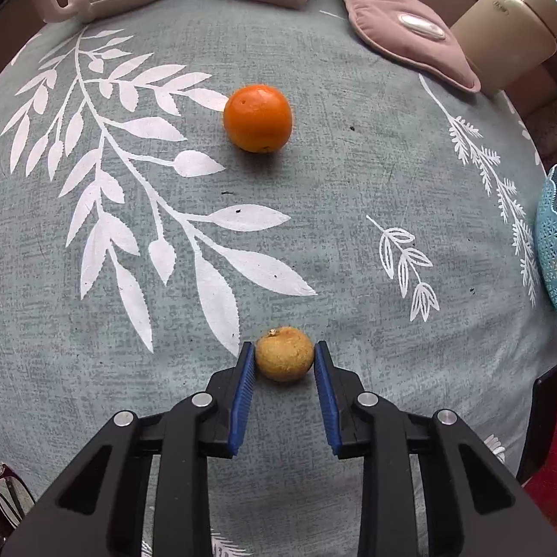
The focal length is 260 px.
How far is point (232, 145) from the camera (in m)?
0.136
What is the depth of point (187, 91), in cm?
13.0
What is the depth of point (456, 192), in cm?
17.0
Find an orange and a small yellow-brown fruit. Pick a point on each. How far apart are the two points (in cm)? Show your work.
Orange: pixel (257, 117), depth: about 11.1 cm
Small yellow-brown fruit: pixel (283, 354), depth: about 11.0 cm
Offset in the image plane: about 11.2 cm
Depth offset = 11.1 - 11.0 = 0.1 cm
Distance = sqrt(offset in the image plane^2 + depth offset^2) = sqrt(11.2^2 + 0.1^2) = 11.2 cm
